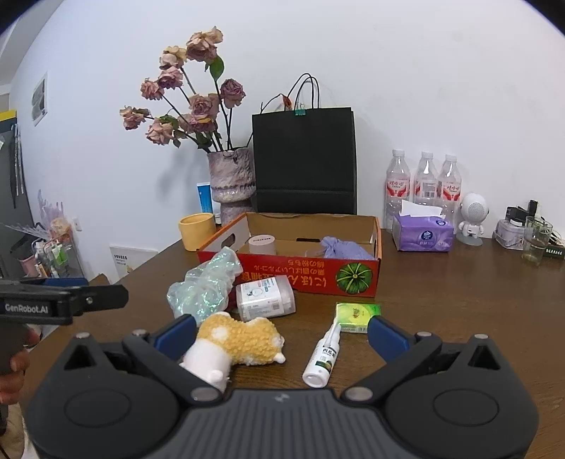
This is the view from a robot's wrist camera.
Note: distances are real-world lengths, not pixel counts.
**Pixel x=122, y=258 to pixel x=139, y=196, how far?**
0.42 m

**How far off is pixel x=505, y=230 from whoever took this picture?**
0.52 m

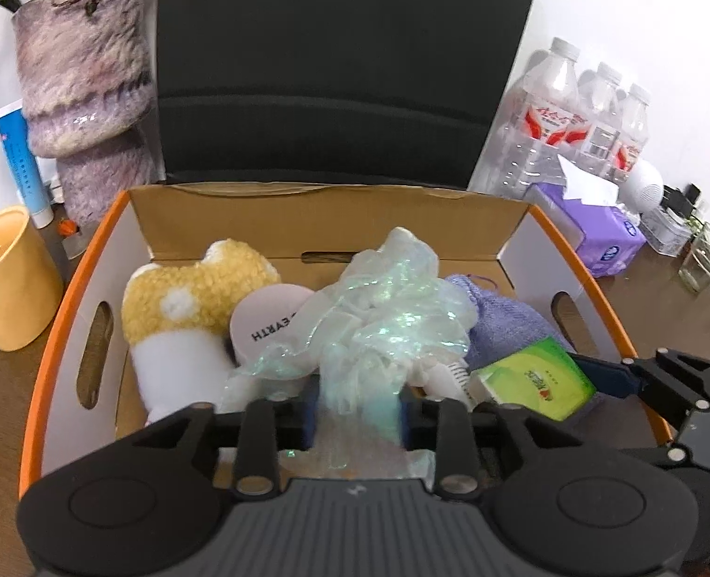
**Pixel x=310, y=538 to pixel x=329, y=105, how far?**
0.24 m

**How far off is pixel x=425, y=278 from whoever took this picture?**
0.17 m

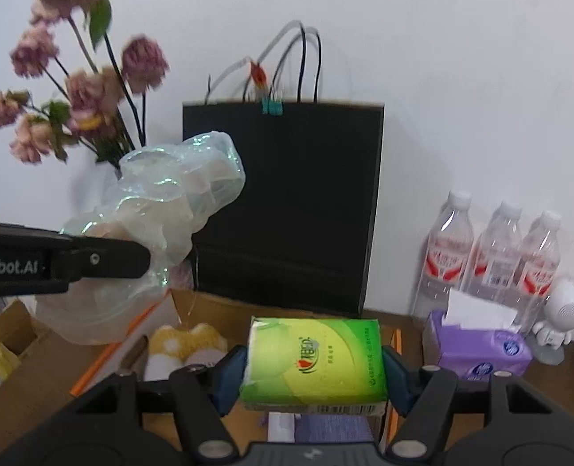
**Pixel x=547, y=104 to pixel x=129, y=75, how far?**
0.54 m

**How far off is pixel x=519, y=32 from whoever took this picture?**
0.30 m

